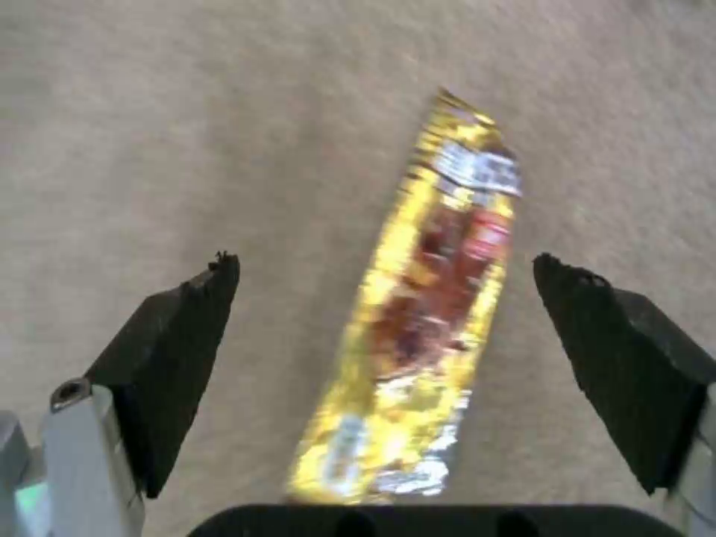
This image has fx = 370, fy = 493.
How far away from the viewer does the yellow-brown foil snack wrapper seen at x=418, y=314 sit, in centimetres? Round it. About 19 centimetres
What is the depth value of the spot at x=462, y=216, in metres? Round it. About 0.20 metres
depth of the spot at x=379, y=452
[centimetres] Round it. About 19 centimetres
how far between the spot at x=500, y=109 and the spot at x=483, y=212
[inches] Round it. About 2 inches
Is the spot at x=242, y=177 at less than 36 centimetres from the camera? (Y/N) Y
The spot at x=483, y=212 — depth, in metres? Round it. About 0.21 metres
